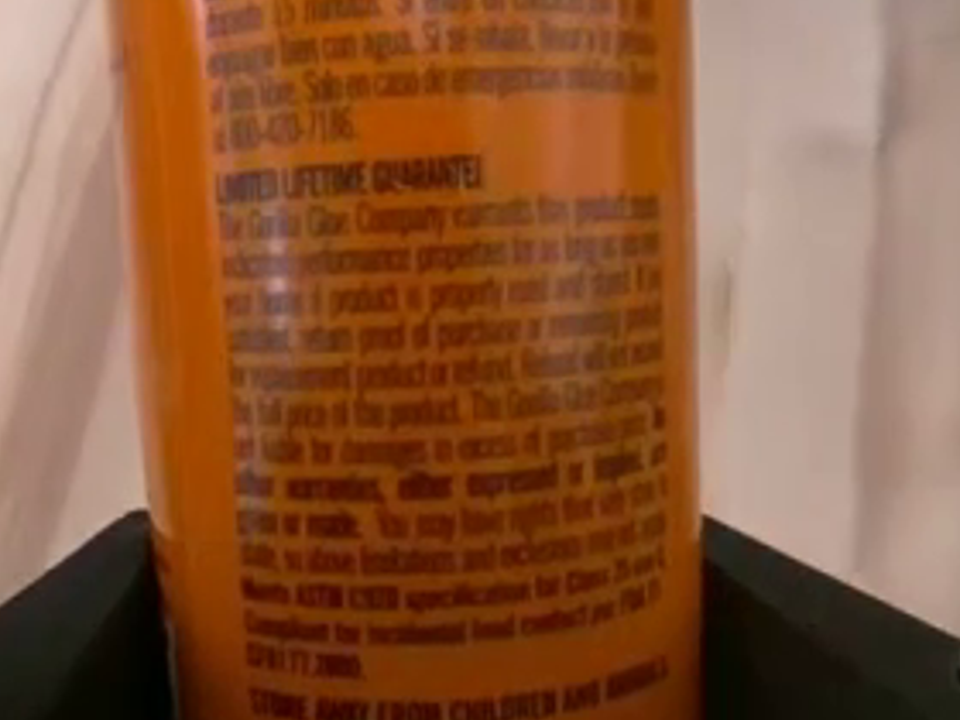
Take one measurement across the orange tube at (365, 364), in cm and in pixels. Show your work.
Physical size ≈ 4.1 cm
Opposite edges: (146, 369), (691, 359)
Apparent size = √((691 − 146)² + (369 − 359)²) = 545 px
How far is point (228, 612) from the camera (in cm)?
8.2
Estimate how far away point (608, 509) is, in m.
0.079
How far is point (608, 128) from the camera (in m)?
0.077
